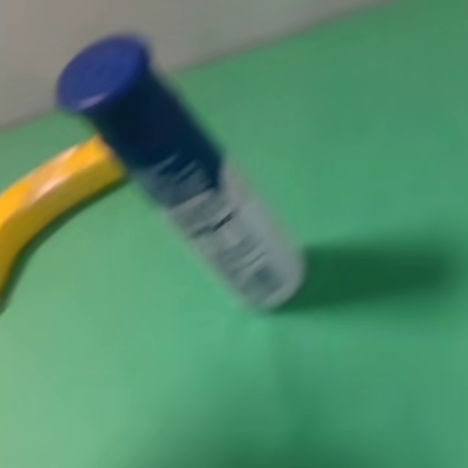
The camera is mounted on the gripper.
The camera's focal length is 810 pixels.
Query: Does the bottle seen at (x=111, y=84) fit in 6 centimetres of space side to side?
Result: Yes
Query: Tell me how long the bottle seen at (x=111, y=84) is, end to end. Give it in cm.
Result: 17 centimetres
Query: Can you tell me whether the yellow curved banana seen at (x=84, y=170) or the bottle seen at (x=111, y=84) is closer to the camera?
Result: The bottle
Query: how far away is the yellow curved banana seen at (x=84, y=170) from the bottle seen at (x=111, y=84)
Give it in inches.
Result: 10 inches
